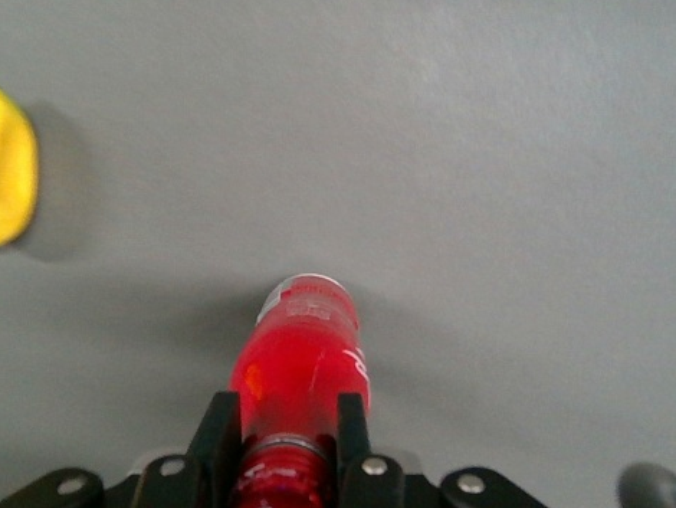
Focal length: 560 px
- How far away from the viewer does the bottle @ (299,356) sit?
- 17.2 centimetres
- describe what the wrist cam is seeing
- A black gripper at the bottom of the frame has its jaws on either side of a shiny red bottle-like object. The background is a plain grey surface, with part of something yellow at the left edge. A dark rounded thing also pokes in at the lower right.
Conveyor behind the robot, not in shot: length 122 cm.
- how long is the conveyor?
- The conveyor is 122 cm long.
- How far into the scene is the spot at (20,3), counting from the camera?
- 29.5 centimetres
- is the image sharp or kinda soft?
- It's a bit soft and grainy.
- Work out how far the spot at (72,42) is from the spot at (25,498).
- 27.4 centimetres
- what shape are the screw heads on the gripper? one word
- Round
